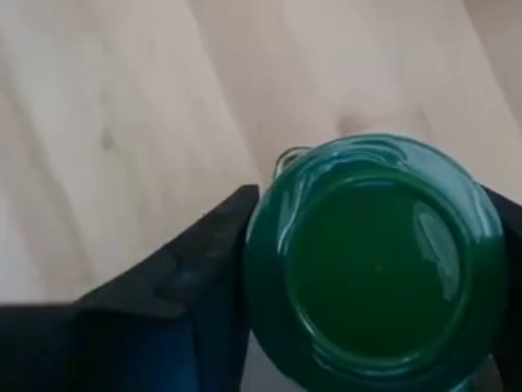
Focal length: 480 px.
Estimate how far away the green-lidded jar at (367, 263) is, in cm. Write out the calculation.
Physical span ≈ 4.5 cm
Endpoints: (244, 263), (507, 263)
Apparent span = 507 - 244 = 263 px
Distance from the camera = focal length × physical span / apparent span = 480 × 4.5 / 263 = 8.2 cm
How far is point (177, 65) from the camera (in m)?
0.25
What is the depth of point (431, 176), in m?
0.08
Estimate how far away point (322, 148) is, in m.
0.08
